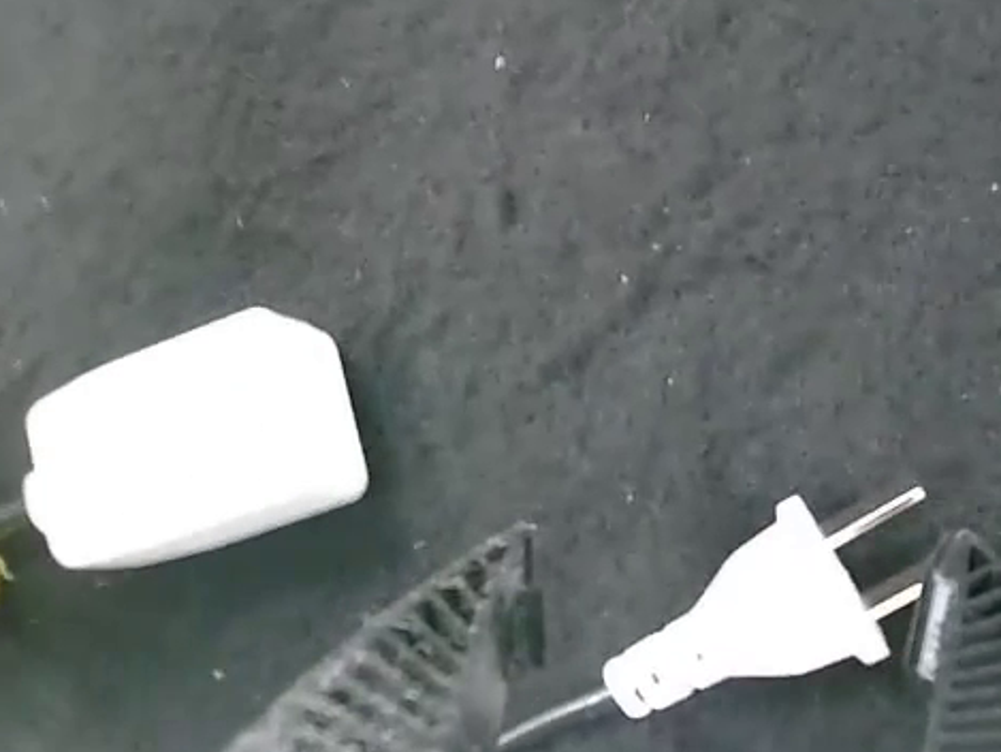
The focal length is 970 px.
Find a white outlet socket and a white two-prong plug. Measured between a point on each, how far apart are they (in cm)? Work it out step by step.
White outlet socket: at (195, 441), depth ≈ 15.3 cm
White two-prong plug: at (765, 594), depth ≈ 13.8 cm
Gap in the image plane ≈ 9.0 cm
Depth gap = 15.3 - 13.8 = 1.5 cm
Straight-line distance = √(gap in the image plane² + depth gap²) = √(9.0² + 1.5²) = 9.1 cm
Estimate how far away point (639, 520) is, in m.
0.15
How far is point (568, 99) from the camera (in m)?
0.17
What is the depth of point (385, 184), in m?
0.17
